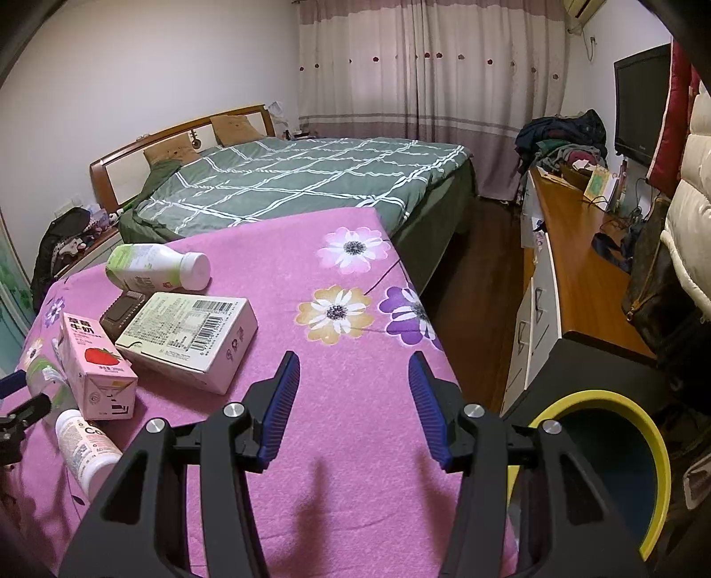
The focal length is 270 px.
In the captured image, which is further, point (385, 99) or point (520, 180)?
point (385, 99)

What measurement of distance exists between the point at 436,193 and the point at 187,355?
1.104 metres

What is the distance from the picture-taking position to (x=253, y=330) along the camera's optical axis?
0.209 metres

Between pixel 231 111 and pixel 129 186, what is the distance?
1234 millimetres

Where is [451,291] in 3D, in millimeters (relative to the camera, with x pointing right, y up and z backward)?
(545, -3, -1437)

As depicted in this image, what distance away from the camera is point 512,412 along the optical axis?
57.5cm

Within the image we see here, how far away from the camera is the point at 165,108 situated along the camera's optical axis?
4.925 ft

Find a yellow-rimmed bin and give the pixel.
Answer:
(653, 449)

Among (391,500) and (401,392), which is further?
(401,392)

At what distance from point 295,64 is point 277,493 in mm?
3680

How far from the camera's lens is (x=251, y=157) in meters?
1.874

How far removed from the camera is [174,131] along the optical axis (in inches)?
64.88

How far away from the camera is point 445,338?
3.901 feet

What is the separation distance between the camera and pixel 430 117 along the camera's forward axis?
2.216 meters

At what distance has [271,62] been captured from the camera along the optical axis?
6.989ft

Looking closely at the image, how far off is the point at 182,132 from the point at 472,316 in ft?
8.481

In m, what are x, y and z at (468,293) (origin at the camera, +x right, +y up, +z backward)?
(0.639, -0.015, -1.413)

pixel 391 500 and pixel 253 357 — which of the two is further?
pixel 253 357
